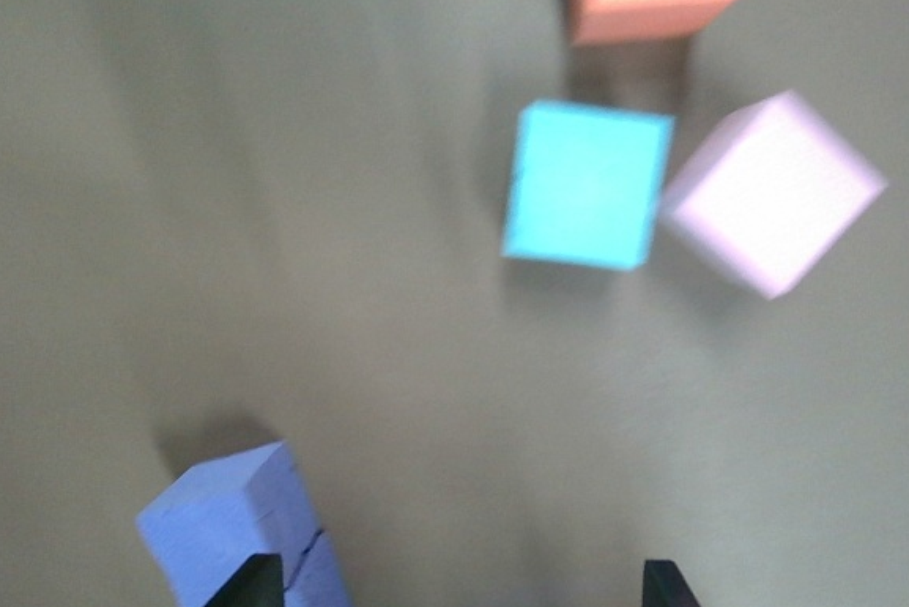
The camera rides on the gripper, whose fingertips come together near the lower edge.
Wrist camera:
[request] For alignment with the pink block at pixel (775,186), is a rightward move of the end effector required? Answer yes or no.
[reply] Yes.
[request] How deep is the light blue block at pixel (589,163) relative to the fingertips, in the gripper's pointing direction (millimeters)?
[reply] Approx. 103 mm.
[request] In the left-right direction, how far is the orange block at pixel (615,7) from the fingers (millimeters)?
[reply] Right 55 mm.
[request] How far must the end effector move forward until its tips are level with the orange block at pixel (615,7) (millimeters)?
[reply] Approx. 93 mm.
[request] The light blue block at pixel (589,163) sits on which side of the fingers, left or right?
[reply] Right.
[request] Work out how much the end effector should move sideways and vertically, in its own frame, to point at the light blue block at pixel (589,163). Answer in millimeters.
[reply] Right 47 mm, up 136 mm.
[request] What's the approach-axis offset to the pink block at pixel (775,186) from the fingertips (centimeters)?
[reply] Approx. 9.9 cm.
